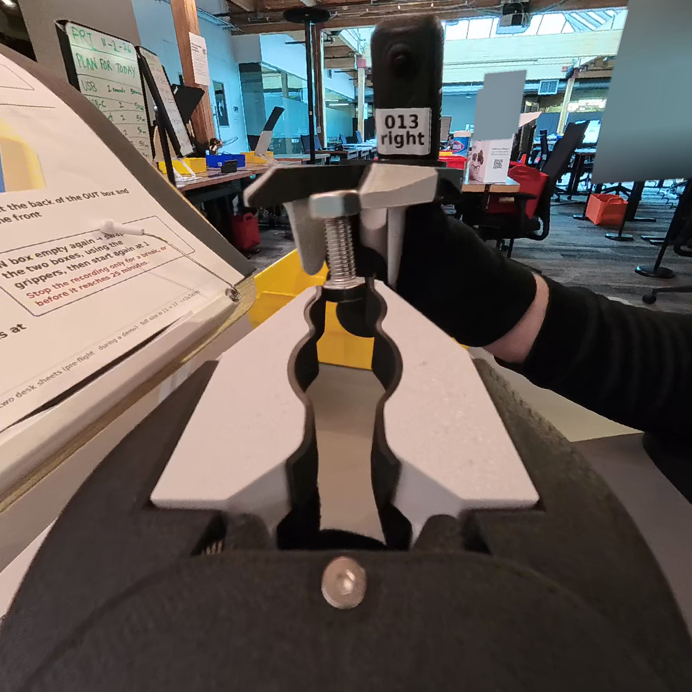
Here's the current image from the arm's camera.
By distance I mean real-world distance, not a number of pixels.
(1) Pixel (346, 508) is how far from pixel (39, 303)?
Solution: Approx. 25.9 cm.
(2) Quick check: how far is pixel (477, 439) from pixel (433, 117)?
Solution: Approx. 24.2 cm.
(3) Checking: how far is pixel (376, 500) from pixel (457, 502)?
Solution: Approx. 27.3 cm.
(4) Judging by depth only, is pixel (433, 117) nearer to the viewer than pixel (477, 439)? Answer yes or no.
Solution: No.
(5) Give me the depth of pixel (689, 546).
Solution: Approx. 28.8 cm.
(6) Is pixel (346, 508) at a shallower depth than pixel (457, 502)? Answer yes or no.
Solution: No.
